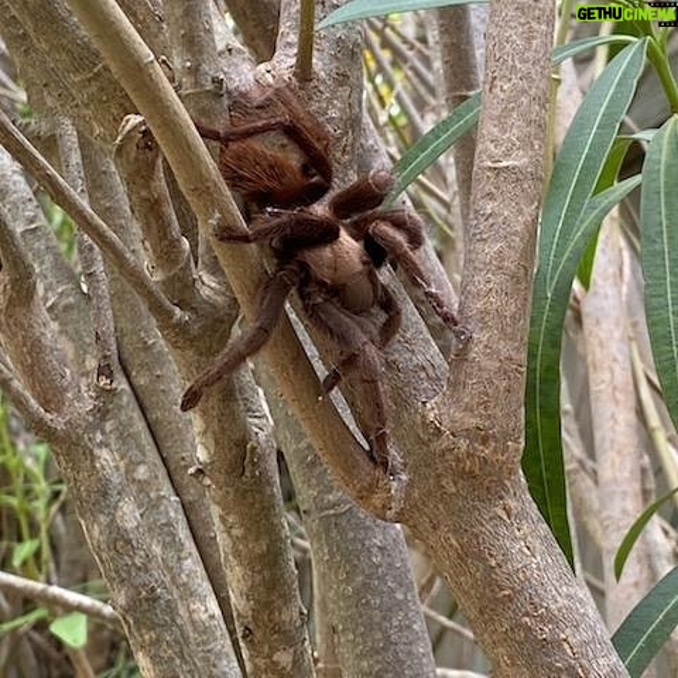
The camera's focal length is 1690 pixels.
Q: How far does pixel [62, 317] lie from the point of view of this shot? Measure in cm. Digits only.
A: 62.7
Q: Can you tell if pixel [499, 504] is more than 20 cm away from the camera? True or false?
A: True.
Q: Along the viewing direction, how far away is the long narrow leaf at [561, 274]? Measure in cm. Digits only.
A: 51.4
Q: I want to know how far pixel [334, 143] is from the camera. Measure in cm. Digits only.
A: 49.8
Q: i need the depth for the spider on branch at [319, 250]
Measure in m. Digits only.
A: 0.508
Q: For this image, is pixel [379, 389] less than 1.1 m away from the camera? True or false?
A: True.
